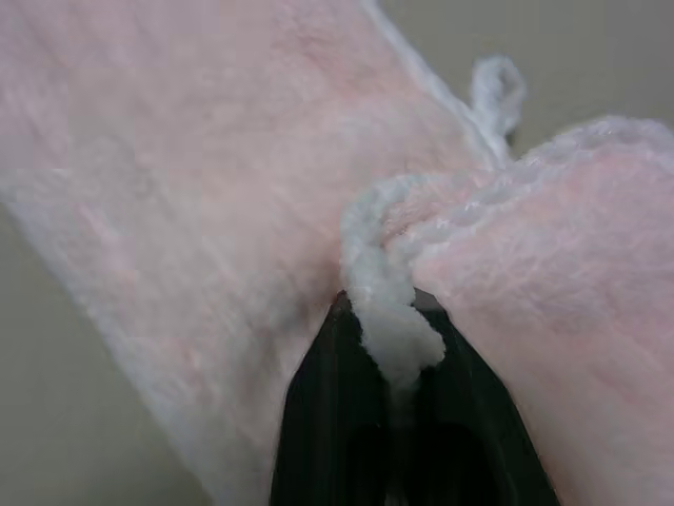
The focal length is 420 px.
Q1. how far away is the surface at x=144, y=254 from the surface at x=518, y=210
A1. About 8.3 cm.

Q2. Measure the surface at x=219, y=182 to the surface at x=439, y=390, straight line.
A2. About 6.6 cm.

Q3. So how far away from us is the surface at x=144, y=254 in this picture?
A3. About 8.8 cm.

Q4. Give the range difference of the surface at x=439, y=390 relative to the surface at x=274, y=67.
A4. About -4.6 cm.

